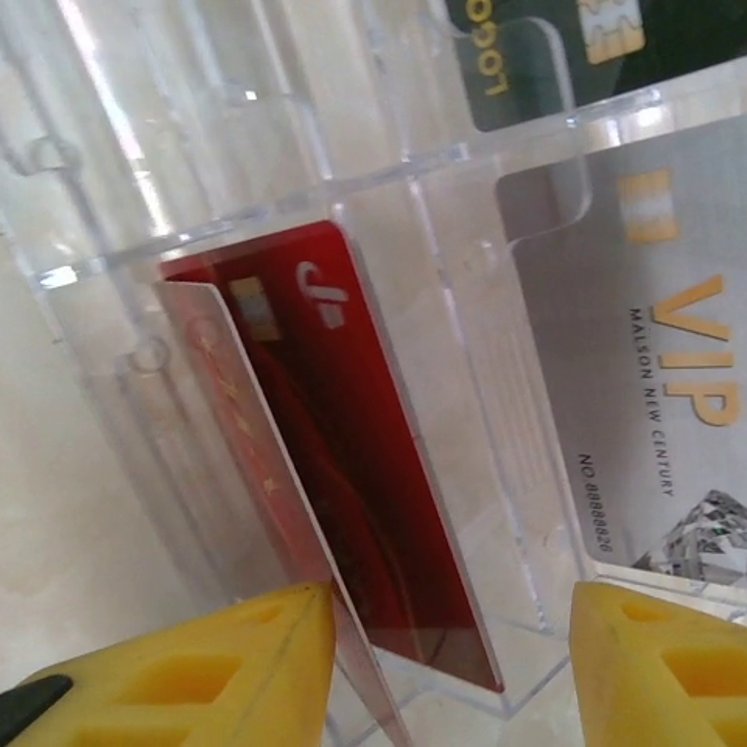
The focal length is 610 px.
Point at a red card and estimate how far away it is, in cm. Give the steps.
Pixel: (364, 467)
Opposite edges: (246, 240), (500, 690)
Span in pixels = sqrt((500 - 246)**2 + (690 - 240)**2) = 517 px
Real span ~ 8.8 cm
Depth = focal length * real span / span in pixels = 610 * 8.8 / 517 = 10.4 cm
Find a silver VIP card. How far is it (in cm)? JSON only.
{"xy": [699, 358], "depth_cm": 10.2}
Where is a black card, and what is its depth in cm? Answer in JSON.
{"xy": [652, 31], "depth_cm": 8.5}
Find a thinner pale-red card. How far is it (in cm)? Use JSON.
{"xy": [240, 413], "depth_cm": 11.4}
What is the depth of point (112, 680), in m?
0.06
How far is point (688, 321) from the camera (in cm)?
10.0
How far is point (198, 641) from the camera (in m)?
0.07
